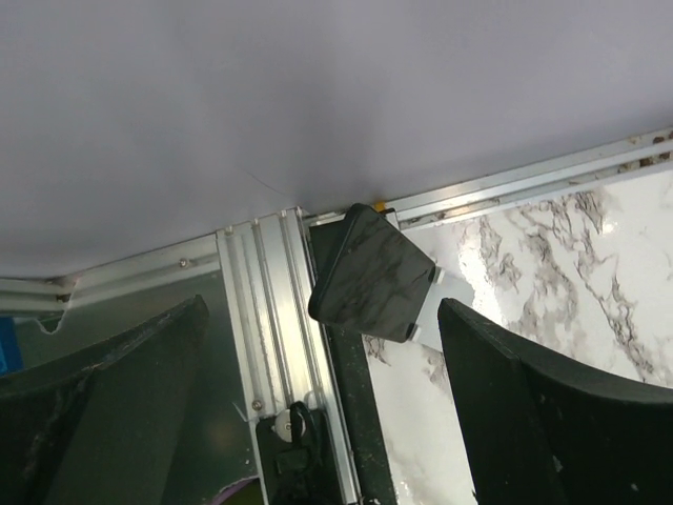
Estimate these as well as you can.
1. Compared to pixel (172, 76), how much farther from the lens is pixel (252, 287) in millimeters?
~227 millimeters
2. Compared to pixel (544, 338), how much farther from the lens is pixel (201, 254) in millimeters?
~74 millimeters
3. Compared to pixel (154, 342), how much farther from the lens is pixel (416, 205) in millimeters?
~313 millimeters
